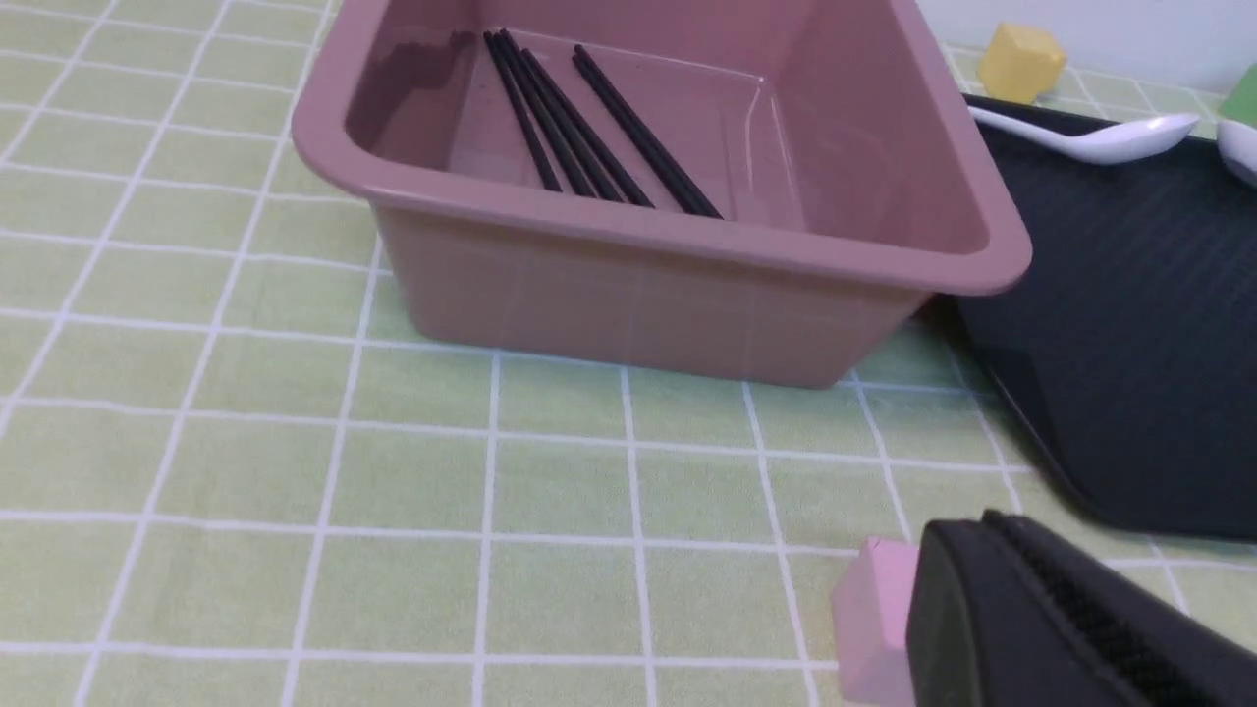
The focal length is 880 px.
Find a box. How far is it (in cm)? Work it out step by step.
Pixel: (648, 285)
Endpoints: (355, 194), (1008, 194)
Size in pixels = 1008 - 355 = 653 px
Actual size ~ 21.0 cm
Distance from the camera = focal length * actual size / size in pixels = 880 * 21.0 / 653 = 28.3 cm
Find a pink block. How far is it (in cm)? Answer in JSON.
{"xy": [873, 619], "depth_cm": 24.4}
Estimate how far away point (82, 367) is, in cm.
28.7
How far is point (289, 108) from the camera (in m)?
0.408
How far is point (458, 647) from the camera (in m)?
0.247
